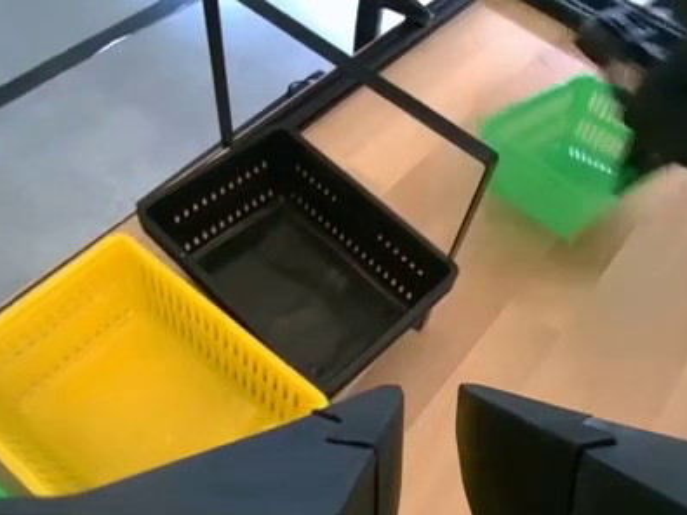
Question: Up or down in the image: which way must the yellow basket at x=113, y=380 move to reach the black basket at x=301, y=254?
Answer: up

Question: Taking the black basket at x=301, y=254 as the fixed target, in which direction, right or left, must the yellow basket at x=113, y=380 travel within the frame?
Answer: right

